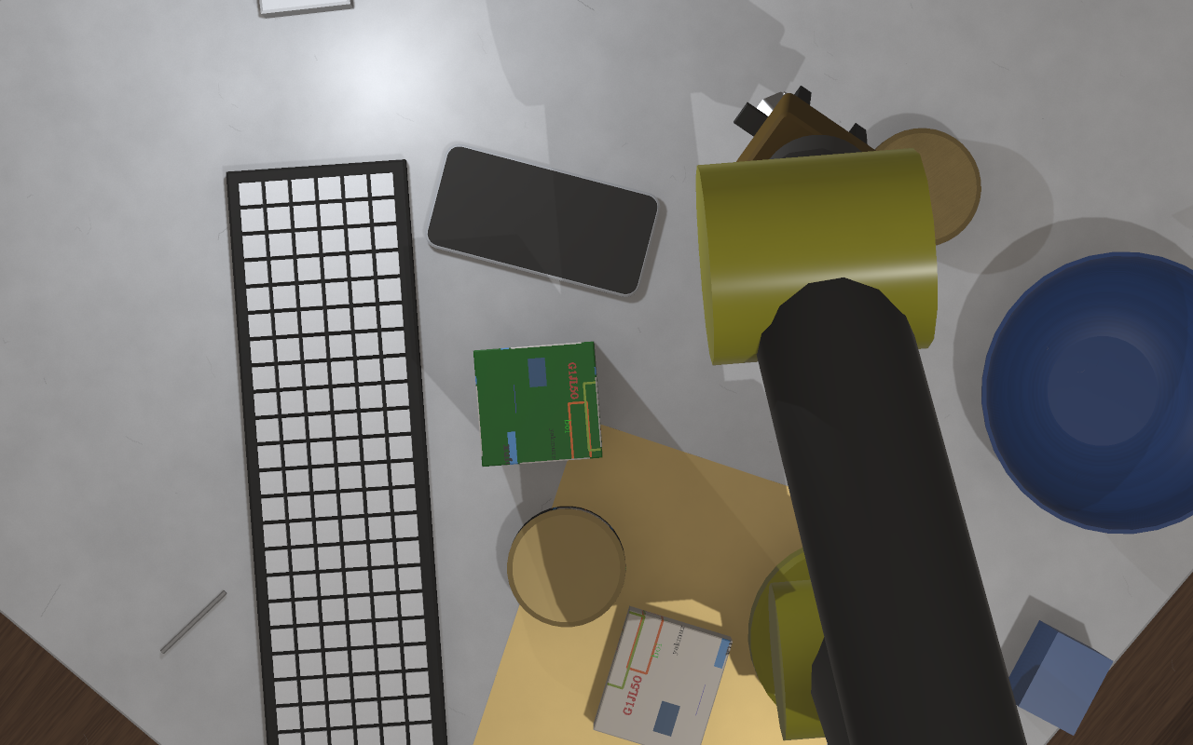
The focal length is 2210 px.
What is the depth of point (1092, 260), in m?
1.54
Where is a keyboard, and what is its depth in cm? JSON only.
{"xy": [336, 454], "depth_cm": 159.4}
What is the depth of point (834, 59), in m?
1.60
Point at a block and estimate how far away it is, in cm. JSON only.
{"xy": [1057, 677], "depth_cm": 154.3}
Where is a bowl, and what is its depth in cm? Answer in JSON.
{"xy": [1098, 393], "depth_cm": 160.2}
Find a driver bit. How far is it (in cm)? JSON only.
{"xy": [193, 622], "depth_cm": 160.6}
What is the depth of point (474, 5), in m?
1.60
